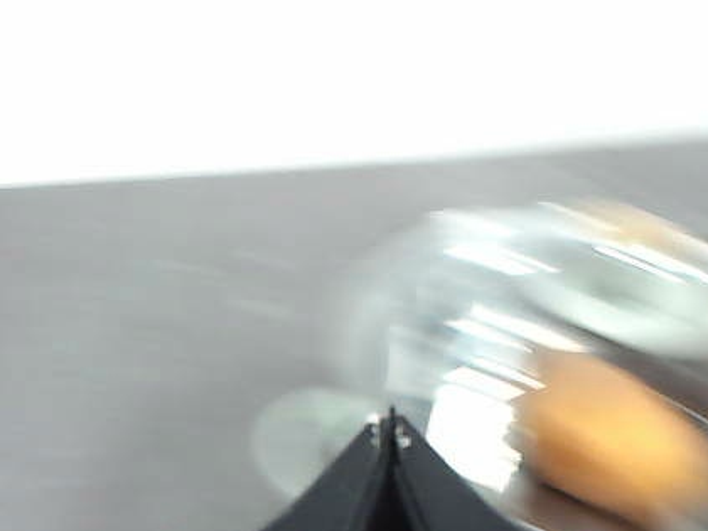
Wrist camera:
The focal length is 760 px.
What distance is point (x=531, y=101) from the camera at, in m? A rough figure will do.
Roughly 0.86 m

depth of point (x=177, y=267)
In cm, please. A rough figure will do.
Roughly 65 cm

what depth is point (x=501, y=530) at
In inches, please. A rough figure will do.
Roughly 3 in

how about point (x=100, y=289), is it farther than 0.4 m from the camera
Yes

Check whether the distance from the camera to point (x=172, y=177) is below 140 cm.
Yes

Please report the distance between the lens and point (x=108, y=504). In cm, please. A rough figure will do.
Roughly 43 cm

